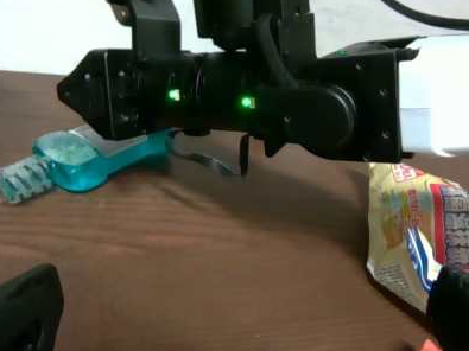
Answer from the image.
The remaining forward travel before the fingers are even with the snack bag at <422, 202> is twenty-two centimetres.
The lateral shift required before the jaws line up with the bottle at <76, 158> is fifteen centimetres to the left.
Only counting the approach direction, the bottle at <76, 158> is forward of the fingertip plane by twenty-four centimetres.
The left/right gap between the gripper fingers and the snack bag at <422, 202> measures sixteen centimetres to the right.
